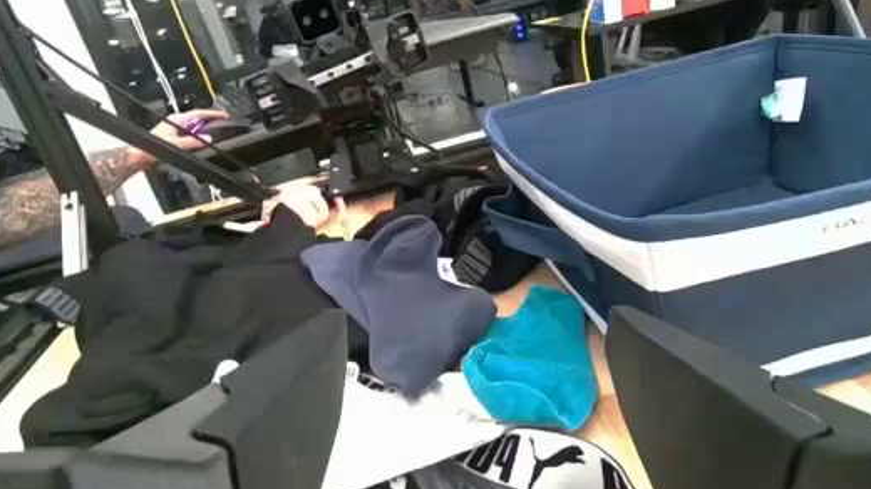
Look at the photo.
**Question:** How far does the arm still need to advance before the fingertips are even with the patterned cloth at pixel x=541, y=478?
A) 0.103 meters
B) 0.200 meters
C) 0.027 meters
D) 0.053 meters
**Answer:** A)

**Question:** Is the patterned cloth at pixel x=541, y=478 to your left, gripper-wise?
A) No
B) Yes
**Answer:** A)

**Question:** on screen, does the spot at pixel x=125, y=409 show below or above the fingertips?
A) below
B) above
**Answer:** A)

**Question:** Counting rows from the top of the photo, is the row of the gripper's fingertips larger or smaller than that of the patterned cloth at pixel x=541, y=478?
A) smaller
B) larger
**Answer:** A)

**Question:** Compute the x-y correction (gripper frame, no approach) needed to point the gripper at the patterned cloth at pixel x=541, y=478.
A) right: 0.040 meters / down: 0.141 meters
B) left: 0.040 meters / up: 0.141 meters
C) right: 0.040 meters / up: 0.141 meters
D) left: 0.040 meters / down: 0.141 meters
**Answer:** A)

